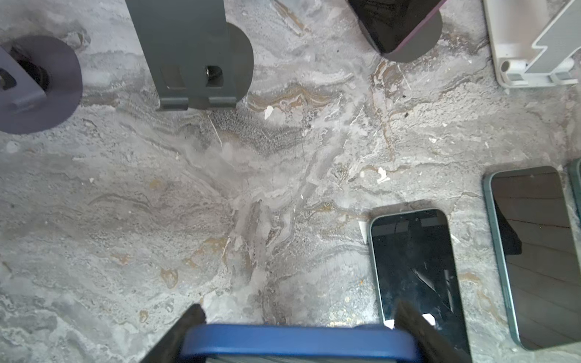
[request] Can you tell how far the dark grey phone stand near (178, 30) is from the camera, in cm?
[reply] 16.1 cm
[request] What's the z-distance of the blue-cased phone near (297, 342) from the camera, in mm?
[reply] 70 mm
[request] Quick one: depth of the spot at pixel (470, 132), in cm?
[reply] 23.4 cm
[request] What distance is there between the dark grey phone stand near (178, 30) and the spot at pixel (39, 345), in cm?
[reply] 24.8 cm
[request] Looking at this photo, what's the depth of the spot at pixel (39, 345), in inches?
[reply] 8.0 in
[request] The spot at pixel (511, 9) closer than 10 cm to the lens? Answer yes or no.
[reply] no
